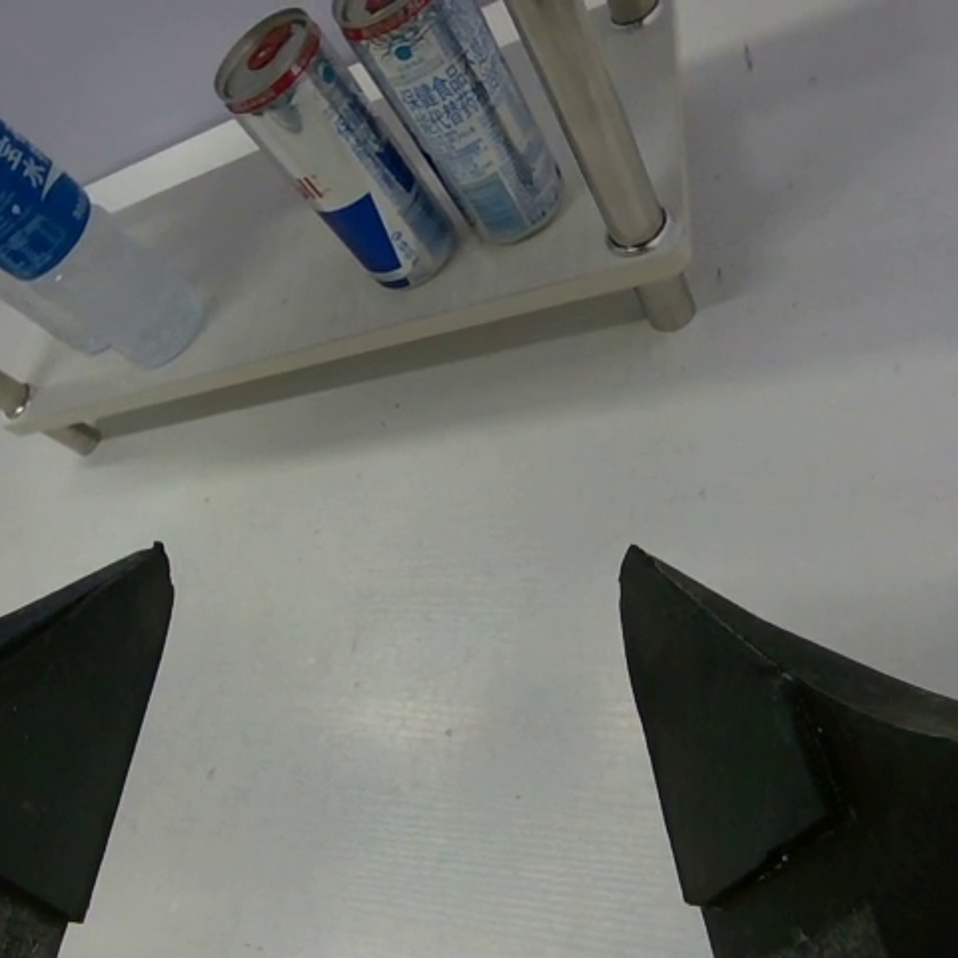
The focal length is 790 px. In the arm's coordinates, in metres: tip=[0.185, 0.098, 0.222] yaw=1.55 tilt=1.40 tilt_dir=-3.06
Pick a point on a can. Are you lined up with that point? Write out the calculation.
Can: at (286, 84)
Where the gripper would land if lowered straight down: (682, 748)
Offset right in the image: about -0.076 m
Offset up in the image: about 0.238 m
Image right, in the arm's axes = (cos(yaw), sin(yaw)) = (cos(1.55), sin(1.55)) = (0.021, 1.000)
Image up, in the arm's axes = (-sin(yaw), cos(yaw)) = (-1.000, 0.021)
Move = offset right * image right + offset up * image up = -0.076 * (0.021, 1.000) + 0.238 * (-1.000, 0.021) = (-0.240, -0.071) m
New position = tip + move = (0.185, 0.098) + (-0.240, -0.071) = (-0.055, 0.027) m
Length of the move = sqrt((-0.240)^2 + (-0.071)^2) = 0.250 m
Lined up (within 0.02 m)? 0.250 >= 0.02, so no
